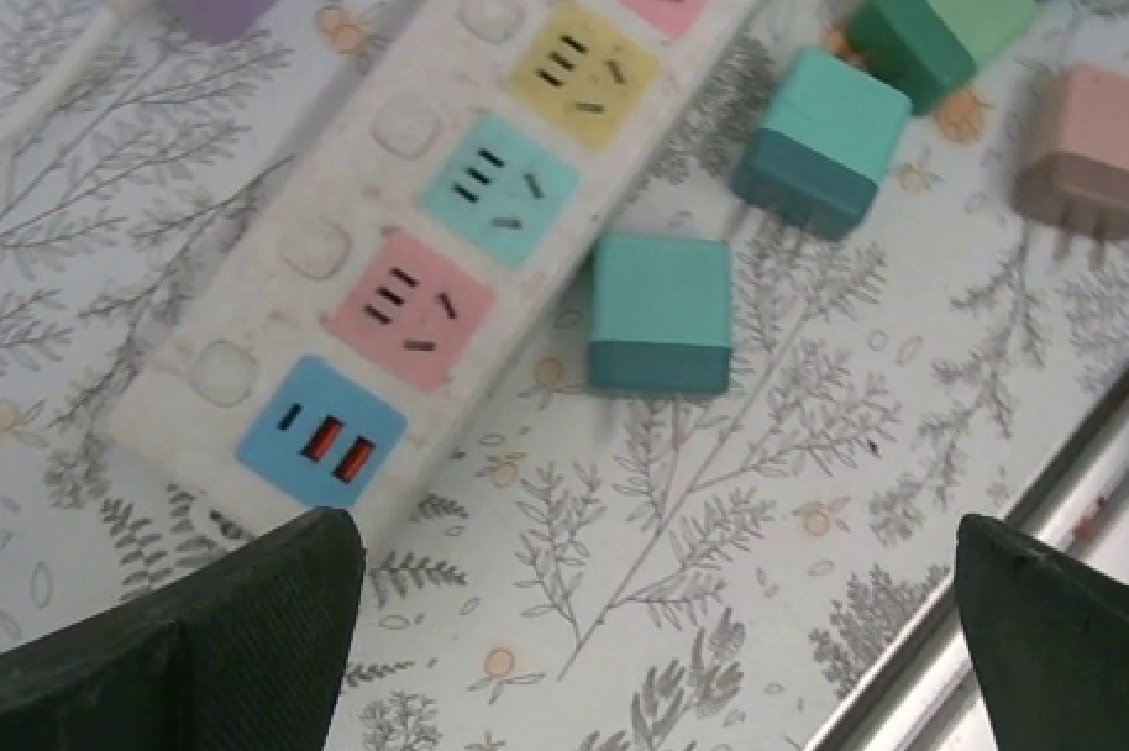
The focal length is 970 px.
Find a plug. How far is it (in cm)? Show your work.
Pixel: (1108, 129)
Edge pixels: (1078, 234), (1126, 75)
Apparent span = √((1126 - 1078)² + (234 - 75)²) = 166 px
Actual span ≈ 5.2 cm
Distance from the camera = focal length × actual span / apparent span = 970 × 5.2 / 166 = 30.4 cm
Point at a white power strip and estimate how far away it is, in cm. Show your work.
Pixel: (349, 334)
Edge pixels: (389, 51), (615, 206)
Apparent span = √((615 - 389)² + (206 - 51)²) = 274 px
Actual span ≈ 7.6 cm
Distance from the camera = focal length × actual span / apparent span = 970 × 7.6 / 274 = 26.9 cm
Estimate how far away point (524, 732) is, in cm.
29.0
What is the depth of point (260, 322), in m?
0.259
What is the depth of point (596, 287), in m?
0.279
